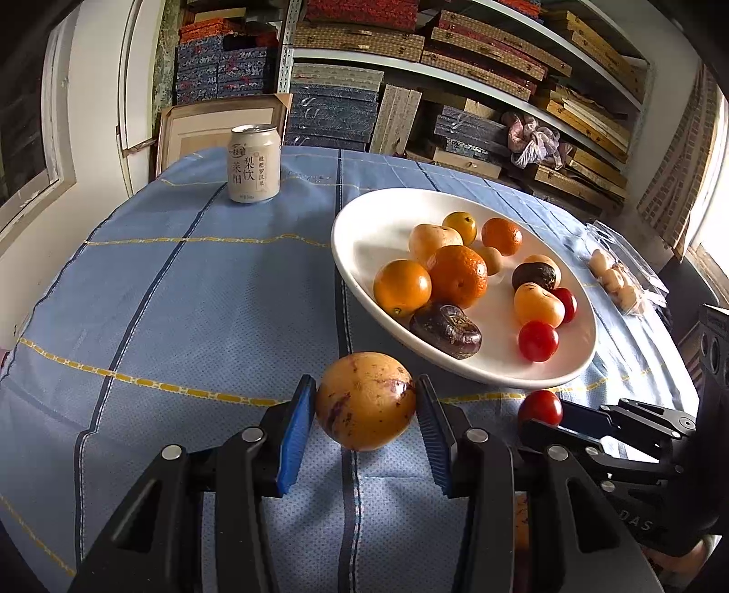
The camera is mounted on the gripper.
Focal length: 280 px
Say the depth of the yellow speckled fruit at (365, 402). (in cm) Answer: 10.5 cm
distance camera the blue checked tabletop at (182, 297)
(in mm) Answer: 184 mm
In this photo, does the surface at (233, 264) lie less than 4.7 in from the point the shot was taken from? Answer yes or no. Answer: No
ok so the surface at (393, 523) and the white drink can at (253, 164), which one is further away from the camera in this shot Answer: The white drink can at (253, 164)
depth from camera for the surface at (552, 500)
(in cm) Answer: 4.8 cm
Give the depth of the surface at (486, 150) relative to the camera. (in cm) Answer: 107.9 cm
